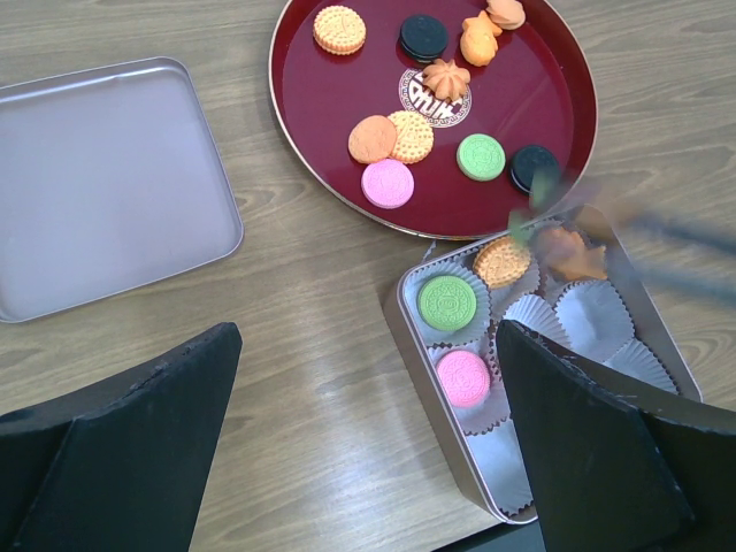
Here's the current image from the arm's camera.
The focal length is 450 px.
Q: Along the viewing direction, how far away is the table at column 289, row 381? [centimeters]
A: About 33.5cm.
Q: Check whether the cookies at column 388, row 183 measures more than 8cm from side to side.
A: No.
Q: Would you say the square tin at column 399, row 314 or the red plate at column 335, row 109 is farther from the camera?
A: The red plate.
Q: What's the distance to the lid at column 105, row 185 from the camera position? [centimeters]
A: About 34.5cm.
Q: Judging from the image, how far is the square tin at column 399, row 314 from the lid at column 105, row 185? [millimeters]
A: About 248mm.
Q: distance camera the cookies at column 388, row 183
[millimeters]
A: About 374mm.
